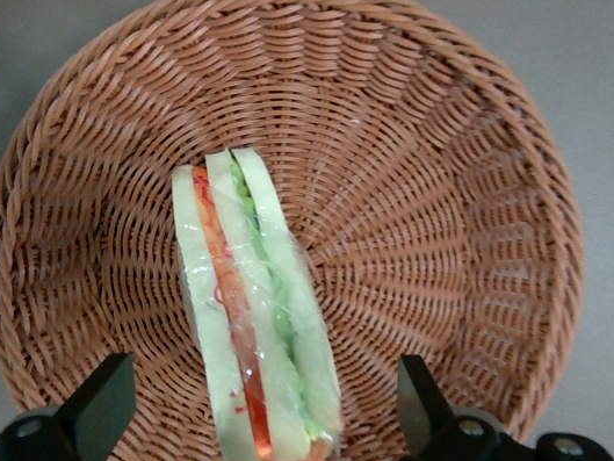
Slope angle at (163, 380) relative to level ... 5 deg
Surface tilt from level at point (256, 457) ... 28 deg
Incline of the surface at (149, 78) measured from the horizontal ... 64 deg
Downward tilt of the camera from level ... 81 deg
